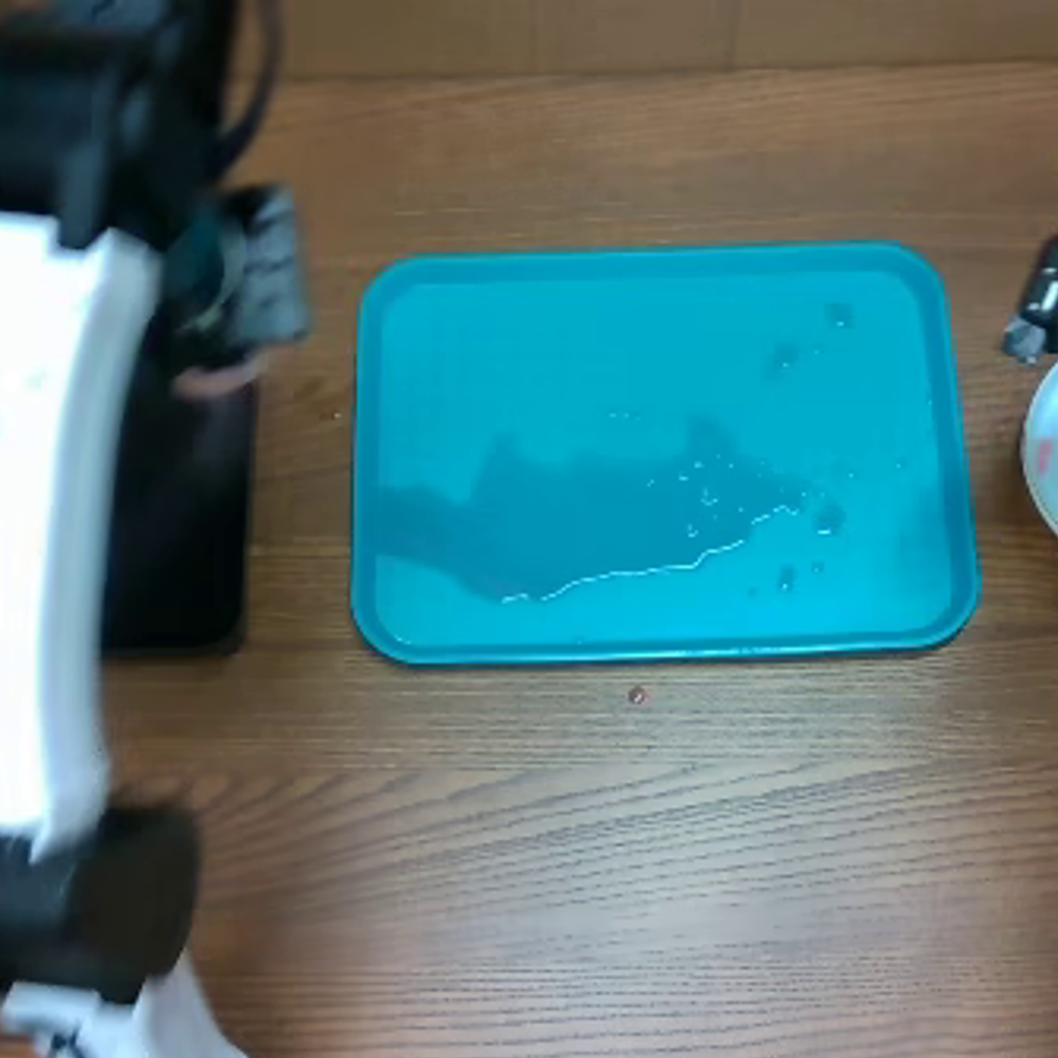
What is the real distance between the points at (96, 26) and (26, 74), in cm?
7.7
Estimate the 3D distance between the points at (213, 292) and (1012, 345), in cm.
42.0
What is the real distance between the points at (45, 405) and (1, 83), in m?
0.092
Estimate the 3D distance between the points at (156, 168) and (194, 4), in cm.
10.3
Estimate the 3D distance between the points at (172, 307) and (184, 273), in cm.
3.3
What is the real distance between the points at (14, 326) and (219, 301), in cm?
16.1
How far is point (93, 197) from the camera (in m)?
0.419
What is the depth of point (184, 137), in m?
0.459
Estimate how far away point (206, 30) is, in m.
0.510
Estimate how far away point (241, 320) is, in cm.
59.7
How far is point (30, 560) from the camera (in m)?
0.420
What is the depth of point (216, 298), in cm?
56.4
